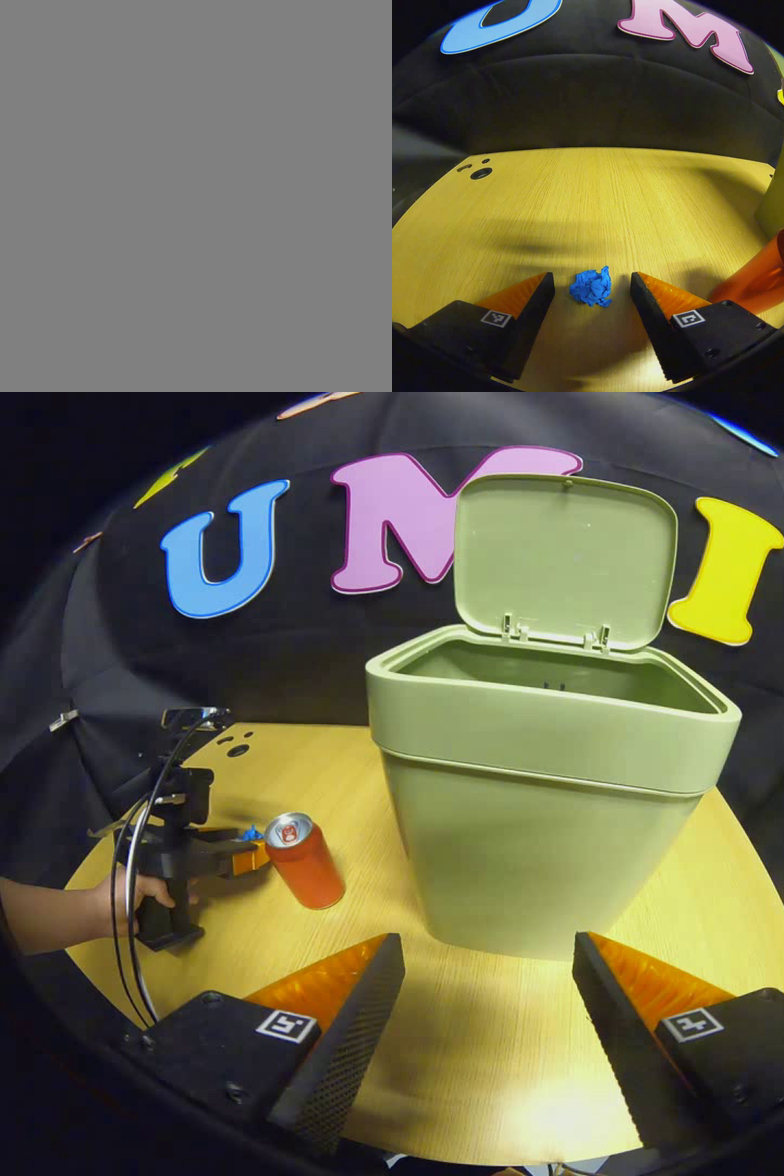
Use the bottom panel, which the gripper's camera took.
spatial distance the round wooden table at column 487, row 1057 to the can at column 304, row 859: 268 mm
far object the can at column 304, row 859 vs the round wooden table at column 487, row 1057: the can
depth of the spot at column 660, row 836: 141 mm
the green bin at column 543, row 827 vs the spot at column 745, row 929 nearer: the green bin at column 543, row 827
